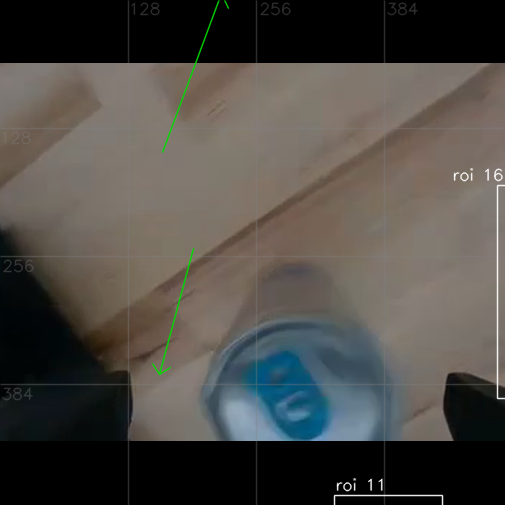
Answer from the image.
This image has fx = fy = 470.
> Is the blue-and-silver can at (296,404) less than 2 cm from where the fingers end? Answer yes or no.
Yes
